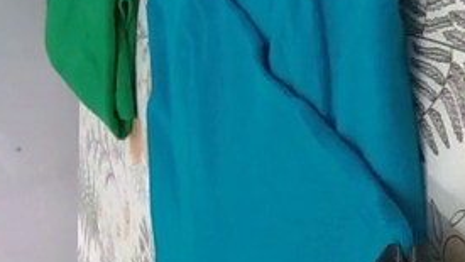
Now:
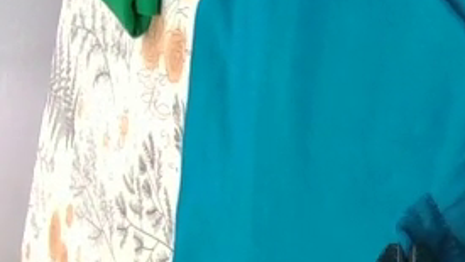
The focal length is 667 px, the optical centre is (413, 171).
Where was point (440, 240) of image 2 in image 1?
moved
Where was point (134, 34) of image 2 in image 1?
[121, 136]
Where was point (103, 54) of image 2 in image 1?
[108, 159]
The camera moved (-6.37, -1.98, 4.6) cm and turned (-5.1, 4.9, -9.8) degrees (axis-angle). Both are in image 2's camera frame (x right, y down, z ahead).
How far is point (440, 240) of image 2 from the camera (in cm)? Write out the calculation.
In image 1: it moved, so can't triangulate
Depth by eye ≈ 14.8 cm
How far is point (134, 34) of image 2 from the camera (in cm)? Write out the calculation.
In image 1: (121, 136)
Lens distortion: small
Corrected for the turn = (121, 136) rotated by (5.1, -4.9, 9.8) degrees = (62, 16)
Disparity in x = 62 − 134 = -72 px
Pixels from centre = 62 − 413 = -351 px
Depth = (focal length × move right − pixels from centre × move ahead) ÷ disparity = (667 × (-6.37) − (-351) × 4.6) ÷ (-72) = (-4248.79 − (-1614.6)) ÷ (-72) = -2634.19 ÷ (-72) = 36.6 cm
